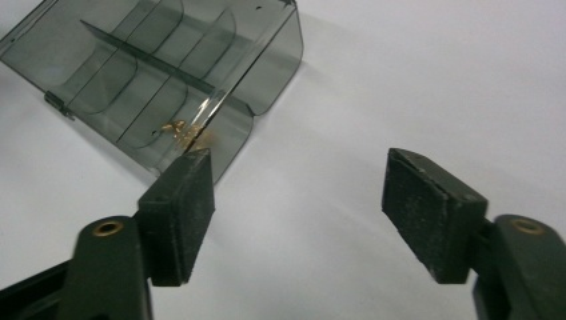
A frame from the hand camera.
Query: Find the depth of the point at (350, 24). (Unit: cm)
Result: Looks like 20.8 centimeters.
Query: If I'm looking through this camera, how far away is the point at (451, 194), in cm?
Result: About 6.8 centimeters.
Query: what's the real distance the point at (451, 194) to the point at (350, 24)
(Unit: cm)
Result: Close to 17.5 centimeters.
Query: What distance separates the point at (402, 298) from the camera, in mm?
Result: Approximately 139 millimeters.
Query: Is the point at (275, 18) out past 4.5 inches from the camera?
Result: Yes
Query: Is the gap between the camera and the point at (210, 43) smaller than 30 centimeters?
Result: Yes
